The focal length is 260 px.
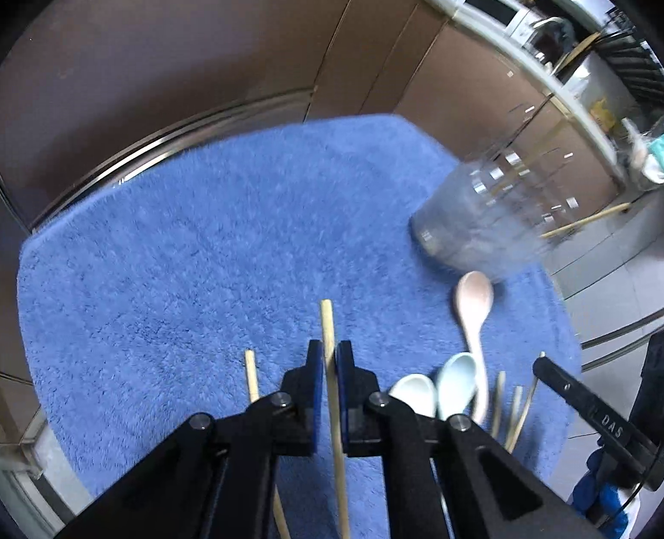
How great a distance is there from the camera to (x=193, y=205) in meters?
0.189

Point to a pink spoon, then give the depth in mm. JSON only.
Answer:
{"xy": [474, 303], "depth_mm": 229}

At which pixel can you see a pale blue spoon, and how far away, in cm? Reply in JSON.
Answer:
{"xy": [457, 382], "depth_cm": 18.3}

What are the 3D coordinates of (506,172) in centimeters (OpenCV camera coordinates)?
(13.9, -7.9, 16.6)

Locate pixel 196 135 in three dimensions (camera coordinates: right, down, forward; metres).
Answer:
(-0.204, -0.206, 0.324)

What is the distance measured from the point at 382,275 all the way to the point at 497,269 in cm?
14.6

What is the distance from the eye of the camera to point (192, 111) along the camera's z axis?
29.4 centimetres

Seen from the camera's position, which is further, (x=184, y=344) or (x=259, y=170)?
(x=259, y=170)

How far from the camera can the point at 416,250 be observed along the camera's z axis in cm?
25.1

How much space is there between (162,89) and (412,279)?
1.226ft

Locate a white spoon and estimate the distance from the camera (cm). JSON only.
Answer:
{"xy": [414, 395], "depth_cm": 16.3}

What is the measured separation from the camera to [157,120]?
25.4 centimetres

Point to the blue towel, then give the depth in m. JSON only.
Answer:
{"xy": [172, 256], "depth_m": 0.164}

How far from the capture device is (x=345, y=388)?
0.087 m

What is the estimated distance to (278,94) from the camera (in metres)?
0.416

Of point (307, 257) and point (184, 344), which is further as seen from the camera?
point (307, 257)

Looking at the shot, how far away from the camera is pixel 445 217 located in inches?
8.84

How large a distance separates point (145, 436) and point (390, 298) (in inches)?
8.21

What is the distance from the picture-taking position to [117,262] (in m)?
0.144

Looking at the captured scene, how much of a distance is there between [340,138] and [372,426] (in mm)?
315

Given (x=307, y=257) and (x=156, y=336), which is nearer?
(x=156, y=336)
